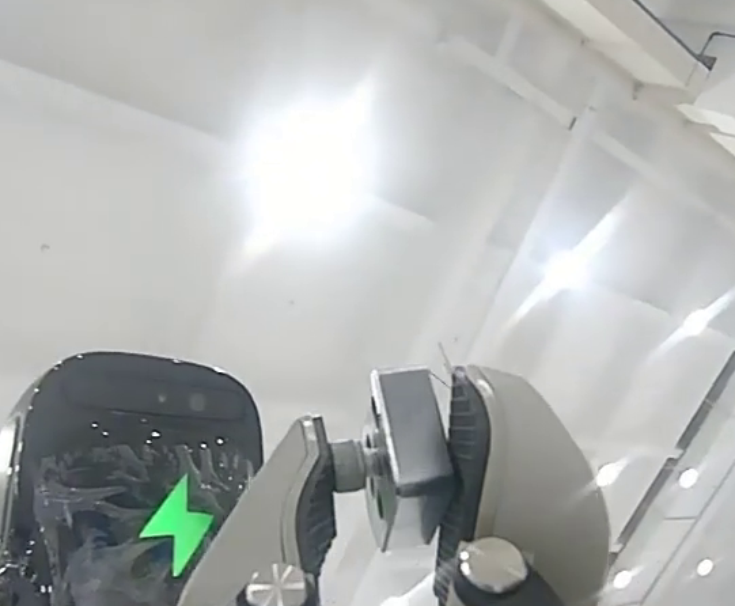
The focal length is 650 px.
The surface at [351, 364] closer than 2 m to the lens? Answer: No.
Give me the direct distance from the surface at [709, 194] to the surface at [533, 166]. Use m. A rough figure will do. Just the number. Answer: 1.7
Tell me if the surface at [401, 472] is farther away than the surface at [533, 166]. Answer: No.
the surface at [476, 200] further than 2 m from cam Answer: Yes.
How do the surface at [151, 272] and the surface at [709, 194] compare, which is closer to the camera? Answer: surface at [151, 272]
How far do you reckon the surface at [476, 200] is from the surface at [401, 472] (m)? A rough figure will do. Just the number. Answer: 4.1
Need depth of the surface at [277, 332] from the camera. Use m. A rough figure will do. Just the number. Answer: 3.6
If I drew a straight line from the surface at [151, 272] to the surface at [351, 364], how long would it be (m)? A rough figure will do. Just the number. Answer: 1.3
